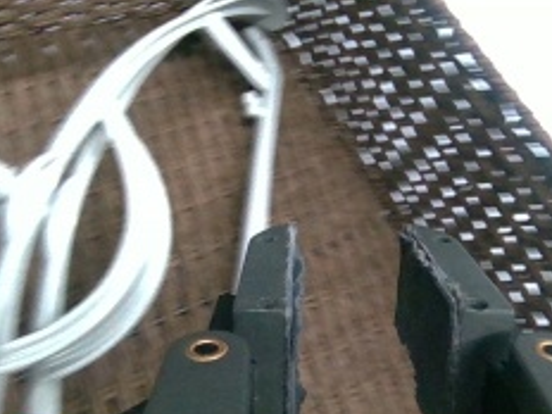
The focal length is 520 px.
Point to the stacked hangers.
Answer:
[72,260]

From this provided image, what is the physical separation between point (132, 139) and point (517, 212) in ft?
0.584

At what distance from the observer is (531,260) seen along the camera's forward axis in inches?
8.82

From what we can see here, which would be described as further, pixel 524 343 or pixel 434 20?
pixel 434 20

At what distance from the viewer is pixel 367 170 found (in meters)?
0.317

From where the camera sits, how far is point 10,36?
0.308 metres

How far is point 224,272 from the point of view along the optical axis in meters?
0.265

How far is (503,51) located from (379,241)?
0.250 m

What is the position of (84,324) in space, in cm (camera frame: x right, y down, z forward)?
(-6.9, 4.2, 18.7)

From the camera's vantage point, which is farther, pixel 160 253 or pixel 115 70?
pixel 115 70

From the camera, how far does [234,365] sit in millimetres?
68

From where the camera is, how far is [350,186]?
1.027 feet

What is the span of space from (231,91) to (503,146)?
0.562 ft

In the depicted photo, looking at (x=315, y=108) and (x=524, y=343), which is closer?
(x=524, y=343)

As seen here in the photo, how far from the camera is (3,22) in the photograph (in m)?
0.299

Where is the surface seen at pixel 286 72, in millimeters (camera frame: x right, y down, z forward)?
(8, -89, 348)

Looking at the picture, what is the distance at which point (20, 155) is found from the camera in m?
0.273

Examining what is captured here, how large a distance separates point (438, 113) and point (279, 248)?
0.598ft
